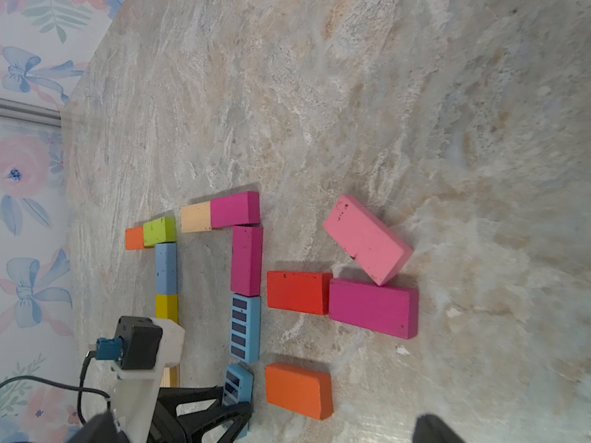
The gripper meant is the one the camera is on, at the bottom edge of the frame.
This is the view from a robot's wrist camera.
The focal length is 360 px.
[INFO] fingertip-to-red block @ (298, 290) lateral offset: 2.0 cm right.
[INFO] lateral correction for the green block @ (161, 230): Left.
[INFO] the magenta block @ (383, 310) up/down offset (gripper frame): 6.1 cm down.
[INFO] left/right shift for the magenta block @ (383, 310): 7.3 cm right.
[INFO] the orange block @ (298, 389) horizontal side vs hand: Right.
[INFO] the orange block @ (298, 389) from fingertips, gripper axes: 2.1 cm right, 14.7 cm down and 14.3 cm forward.
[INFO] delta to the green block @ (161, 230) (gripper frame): 14.4 cm left, 11.3 cm down and 34.4 cm forward.
